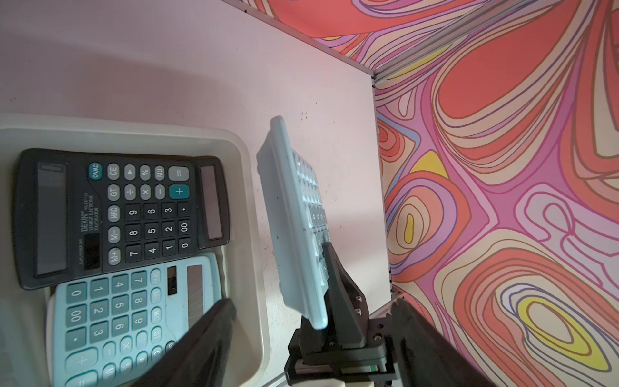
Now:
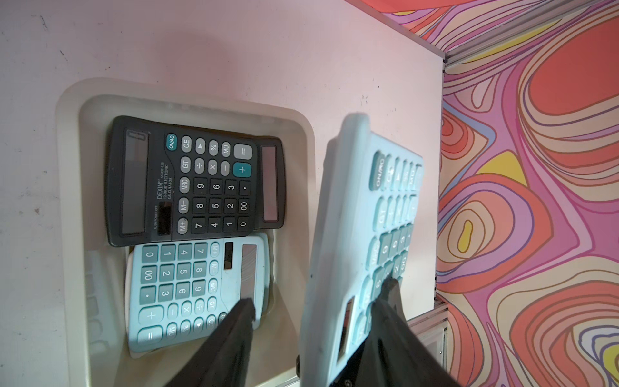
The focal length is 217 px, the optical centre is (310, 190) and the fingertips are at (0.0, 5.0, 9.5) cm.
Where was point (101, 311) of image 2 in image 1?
[16, 368]
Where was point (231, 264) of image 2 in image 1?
[175, 289]
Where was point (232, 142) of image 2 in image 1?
[166, 165]
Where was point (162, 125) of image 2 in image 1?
[83, 155]
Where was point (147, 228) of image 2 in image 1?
[70, 264]
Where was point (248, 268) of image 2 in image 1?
[195, 290]
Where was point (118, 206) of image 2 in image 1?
[31, 245]
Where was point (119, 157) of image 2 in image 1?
[30, 193]
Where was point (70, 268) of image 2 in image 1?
out of view
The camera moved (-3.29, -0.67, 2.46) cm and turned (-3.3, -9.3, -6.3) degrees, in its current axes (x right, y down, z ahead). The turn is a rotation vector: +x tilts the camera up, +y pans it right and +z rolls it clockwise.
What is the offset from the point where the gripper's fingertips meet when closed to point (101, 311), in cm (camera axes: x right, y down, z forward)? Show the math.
In image 1: (16, 368)
Lens distortion: small, but non-square pixels can throw off triangulation
Estimated depth ≈ 18.8 cm
Right of the camera ≈ -18.2 cm
Down from the camera ≈ 9.9 cm
From the fingertips = (right, down, depth) - fingertips = (-18.2, 9.9, 18.8) - (0.0, 5.0, 9.5) = (-18.2, 4.9, 9.3) cm
Between the fingers? no
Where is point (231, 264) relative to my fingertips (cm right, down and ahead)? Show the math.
In image 1: (175, 289)
Lens distortion: small
Without the rotation = (175, 289) rotated by (3.3, 9.3, 6.3) degrees = (214, 255)
Parallax in x = 214 - 231 = -17 px
Pixels from centre = 214 - 310 = -96 px
Depth = (focal length × move right - pixels from centre × move ahead) / parallax = (217 × (-3.29) - (-96) × 2.46) / (-17) = (-713.93 - (-236.16)) / (-17) = -477.77 / (-17) = 28.1 cm
Right of the camera ≈ -10.3 cm
Down from the camera ≈ 9.1 cm
From the fingertips = (right, down, depth) - fingertips = (-10.3, 9.1, 28.1) - (0.0, 5.0, 9.5) = (-10.3, 4.1, 18.6) cm
Between the fingers? no
